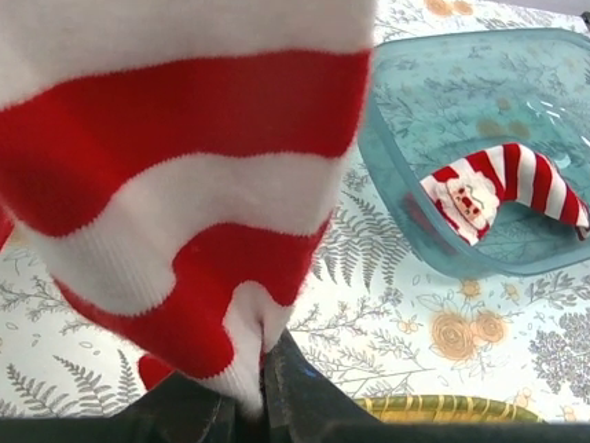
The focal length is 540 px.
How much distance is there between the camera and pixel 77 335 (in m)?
0.365

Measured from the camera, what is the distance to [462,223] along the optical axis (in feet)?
1.702

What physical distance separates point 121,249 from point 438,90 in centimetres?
60.9

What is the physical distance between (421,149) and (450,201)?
79 mm

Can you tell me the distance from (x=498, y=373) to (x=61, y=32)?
473 mm

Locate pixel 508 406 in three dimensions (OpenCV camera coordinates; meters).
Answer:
(0.160, 0.139, 0.405)

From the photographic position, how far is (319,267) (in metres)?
0.458

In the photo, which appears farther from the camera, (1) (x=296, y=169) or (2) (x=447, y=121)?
(2) (x=447, y=121)

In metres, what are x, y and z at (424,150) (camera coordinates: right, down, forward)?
(0.132, -0.072, 0.573)

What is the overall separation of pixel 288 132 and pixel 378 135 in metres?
0.387

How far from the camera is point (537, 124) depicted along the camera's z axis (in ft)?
2.157

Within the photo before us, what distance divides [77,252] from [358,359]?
382 mm

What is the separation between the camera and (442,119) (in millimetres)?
608

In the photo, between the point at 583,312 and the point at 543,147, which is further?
the point at 543,147

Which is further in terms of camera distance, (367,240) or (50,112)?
(367,240)

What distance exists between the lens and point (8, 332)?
350mm

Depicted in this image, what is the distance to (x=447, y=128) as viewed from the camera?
0.603 metres

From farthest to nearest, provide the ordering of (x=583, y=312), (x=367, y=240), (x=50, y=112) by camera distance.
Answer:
(x=583, y=312) → (x=367, y=240) → (x=50, y=112)

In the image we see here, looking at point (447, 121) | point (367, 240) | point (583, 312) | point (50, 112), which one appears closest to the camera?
point (50, 112)

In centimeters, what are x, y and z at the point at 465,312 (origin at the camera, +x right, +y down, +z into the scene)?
(15.1, 8.2, 48.4)

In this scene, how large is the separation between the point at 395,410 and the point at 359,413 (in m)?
0.324

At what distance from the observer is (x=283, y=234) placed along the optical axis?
92 mm

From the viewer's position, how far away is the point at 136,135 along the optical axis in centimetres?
7.4
